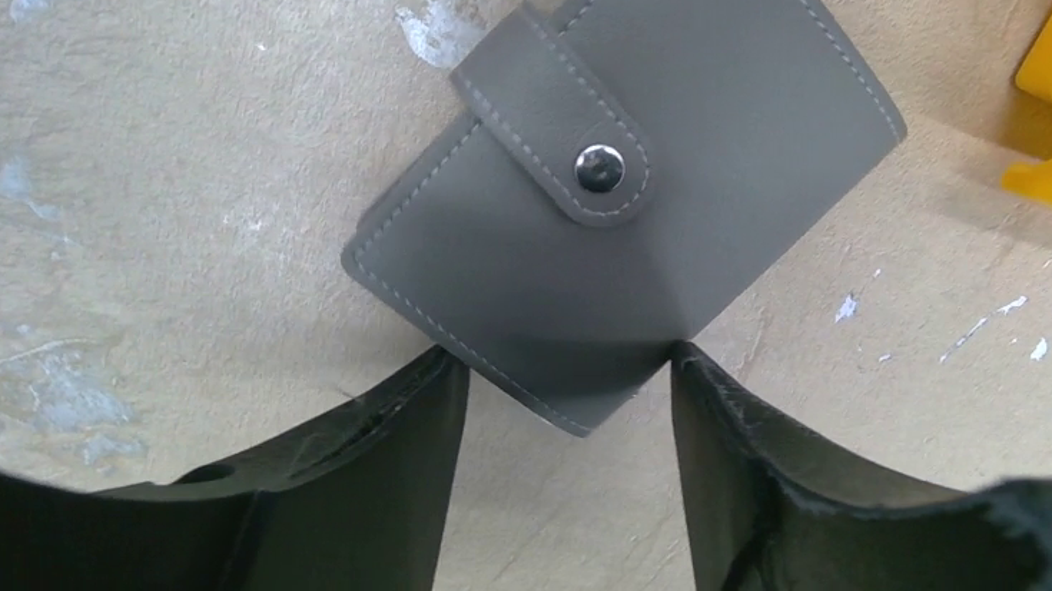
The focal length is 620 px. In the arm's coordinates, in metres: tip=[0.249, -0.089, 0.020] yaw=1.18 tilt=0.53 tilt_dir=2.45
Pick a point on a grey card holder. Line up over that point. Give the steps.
Grey card holder: pixel (680, 119)
Going straight down, the gripper lands at: (566, 357)
Error right in the image ≈ 0.020 m
Error up in the image ≈ 0.058 m
Image right, in the arm's axes = (cos(yaw), sin(yaw)) = (cos(1.18), sin(1.18)) = (0.381, 0.925)
Image up, in the arm's axes = (-sin(yaw), cos(yaw)) = (-0.925, 0.381)
Move = error right × image right + error up × image up = 0.020 × (0.381, 0.925) + 0.058 × (-0.925, 0.381) = (-0.046, 0.041) m
New position = tip + move = (0.249, -0.089) + (-0.046, 0.041) = (0.203, -0.048) m
Length of the move = √((-0.046)² + 0.041²) = 0.062 m
Lined up to begin with (within 0.02 m)? 0.062 ≥ 0.02, so no
